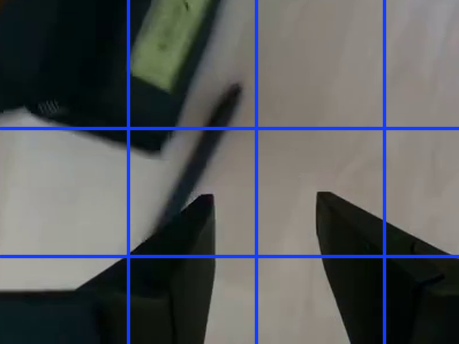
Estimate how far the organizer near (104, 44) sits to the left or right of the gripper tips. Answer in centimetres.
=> left 6.6
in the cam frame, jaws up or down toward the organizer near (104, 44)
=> up
